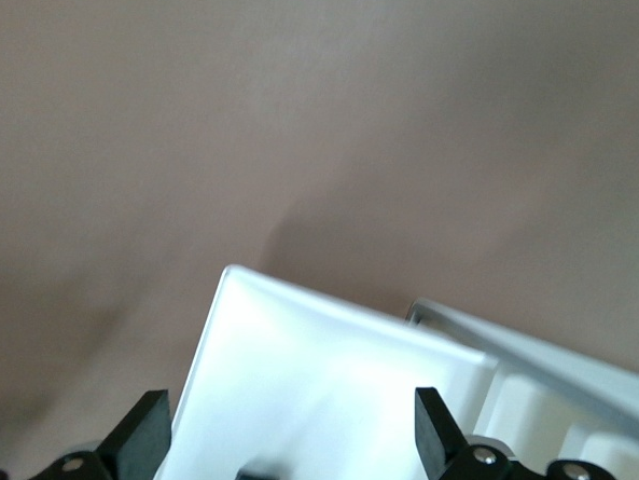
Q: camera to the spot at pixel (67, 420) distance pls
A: 36.5cm
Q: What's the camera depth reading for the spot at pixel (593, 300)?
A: 42.8cm
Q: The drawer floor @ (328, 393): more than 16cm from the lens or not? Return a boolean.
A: true
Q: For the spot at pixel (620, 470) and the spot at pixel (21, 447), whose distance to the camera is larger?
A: the spot at pixel (21, 447)
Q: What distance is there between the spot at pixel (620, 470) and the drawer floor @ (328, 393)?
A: 22.1cm
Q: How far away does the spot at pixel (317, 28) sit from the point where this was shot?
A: 37.2cm
